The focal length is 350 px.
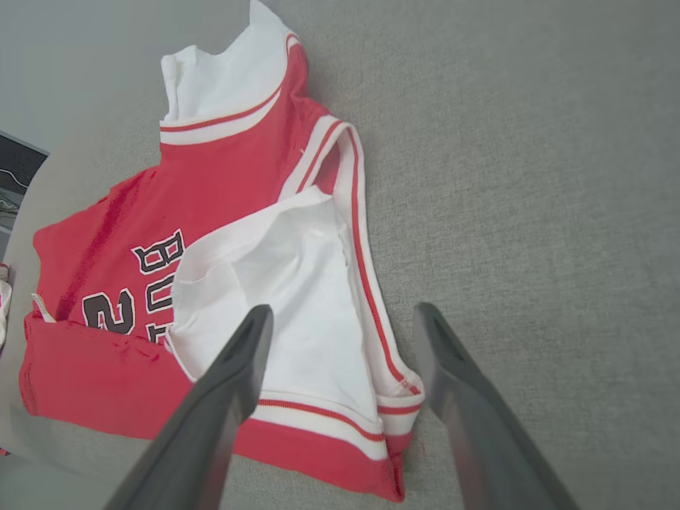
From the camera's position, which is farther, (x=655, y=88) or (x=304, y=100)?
(x=304, y=100)

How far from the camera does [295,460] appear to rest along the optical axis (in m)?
0.176

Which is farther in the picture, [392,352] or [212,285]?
[212,285]

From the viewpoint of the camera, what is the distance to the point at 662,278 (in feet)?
0.384

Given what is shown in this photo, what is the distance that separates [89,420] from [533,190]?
36.2 cm

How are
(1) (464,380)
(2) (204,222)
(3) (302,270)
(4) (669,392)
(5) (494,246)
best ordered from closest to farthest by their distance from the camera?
(1) (464,380) < (4) (669,392) < (5) (494,246) < (3) (302,270) < (2) (204,222)

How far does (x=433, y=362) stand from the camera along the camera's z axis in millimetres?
86

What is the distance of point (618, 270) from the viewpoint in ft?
0.407

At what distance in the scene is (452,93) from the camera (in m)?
0.176

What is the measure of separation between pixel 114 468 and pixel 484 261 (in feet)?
1.045

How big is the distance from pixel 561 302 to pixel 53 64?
104.7cm

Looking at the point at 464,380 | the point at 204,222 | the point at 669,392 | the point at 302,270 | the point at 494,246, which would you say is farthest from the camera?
the point at 204,222

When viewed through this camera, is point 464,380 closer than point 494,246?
Yes

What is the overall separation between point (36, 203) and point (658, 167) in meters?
0.744

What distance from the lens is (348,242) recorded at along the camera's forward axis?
18.1cm

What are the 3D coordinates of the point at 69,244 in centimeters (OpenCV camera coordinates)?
(-28.3, -1.1, 35.5)

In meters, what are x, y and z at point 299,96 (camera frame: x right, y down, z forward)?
(-0.026, -0.099, 0.218)

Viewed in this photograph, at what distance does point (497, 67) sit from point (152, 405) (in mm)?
288

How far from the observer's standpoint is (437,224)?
16.3 centimetres

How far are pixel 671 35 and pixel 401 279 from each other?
14.6 centimetres

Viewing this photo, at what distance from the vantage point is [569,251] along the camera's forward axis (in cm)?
13.4

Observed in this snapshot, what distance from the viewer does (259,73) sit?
24.8 cm

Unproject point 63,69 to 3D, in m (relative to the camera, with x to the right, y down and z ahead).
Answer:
(-0.626, -0.421, 0.753)
